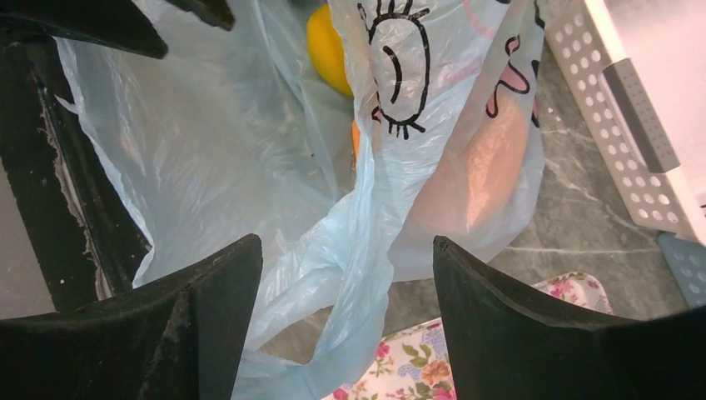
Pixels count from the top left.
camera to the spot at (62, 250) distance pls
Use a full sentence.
The z-distance from the camera to the spot at (62, 250) is 12.9 inches.

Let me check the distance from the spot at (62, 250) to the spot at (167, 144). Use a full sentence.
The real-world distance between the spot at (62, 250) and the spot at (167, 144) is approximately 5.5 inches.

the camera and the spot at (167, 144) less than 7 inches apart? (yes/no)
No.

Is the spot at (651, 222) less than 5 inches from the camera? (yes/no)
No.

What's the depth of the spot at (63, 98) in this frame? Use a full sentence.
In camera coordinates, the spot at (63, 98) has a depth of 12.9 inches.

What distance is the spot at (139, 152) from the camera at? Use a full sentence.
From the viewpoint of this photo, the spot at (139, 152) is 12.6 inches away.

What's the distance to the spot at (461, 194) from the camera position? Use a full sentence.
The spot at (461, 194) is at a depth of 8.9 inches.

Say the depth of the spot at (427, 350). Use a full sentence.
The depth of the spot at (427, 350) is 12.7 inches.

